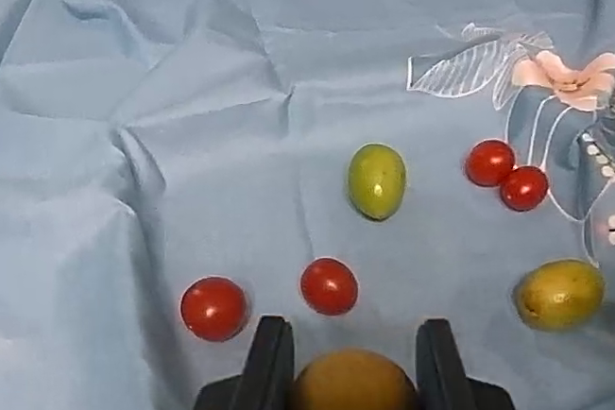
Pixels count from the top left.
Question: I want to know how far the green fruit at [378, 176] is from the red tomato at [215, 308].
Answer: ~11.8 cm

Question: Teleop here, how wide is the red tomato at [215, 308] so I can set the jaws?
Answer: ~3.2 cm

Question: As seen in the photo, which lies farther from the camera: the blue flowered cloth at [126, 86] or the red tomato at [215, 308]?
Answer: The blue flowered cloth

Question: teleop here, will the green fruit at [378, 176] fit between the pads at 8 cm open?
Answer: Yep

